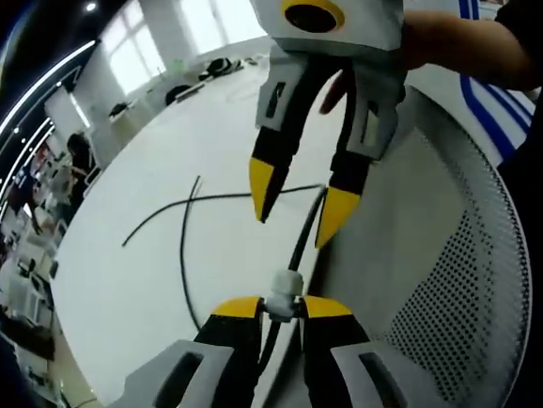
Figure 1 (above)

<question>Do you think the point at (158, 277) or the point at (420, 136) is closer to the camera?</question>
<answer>the point at (420, 136)</answer>
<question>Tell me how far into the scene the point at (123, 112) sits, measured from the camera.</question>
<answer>about 211.6cm</answer>
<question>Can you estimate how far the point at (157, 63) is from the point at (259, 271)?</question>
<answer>about 326.1cm</answer>
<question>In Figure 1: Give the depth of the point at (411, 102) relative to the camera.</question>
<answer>about 15.0cm</answer>
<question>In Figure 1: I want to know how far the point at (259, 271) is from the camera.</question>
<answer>about 29.6cm</answer>
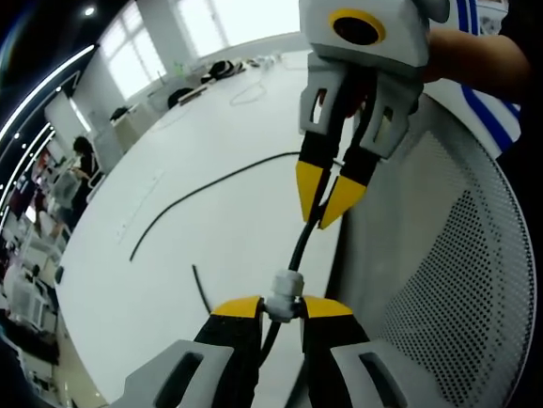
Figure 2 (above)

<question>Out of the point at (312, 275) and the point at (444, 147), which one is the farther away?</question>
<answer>the point at (312, 275)</answer>
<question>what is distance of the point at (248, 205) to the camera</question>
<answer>about 40.2cm</answer>
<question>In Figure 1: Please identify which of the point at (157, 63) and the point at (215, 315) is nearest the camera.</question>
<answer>the point at (215, 315)</answer>
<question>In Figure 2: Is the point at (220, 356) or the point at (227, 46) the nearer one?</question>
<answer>the point at (220, 356)</answer>
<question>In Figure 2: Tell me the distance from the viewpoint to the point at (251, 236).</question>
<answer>about 35.5cm</answer>
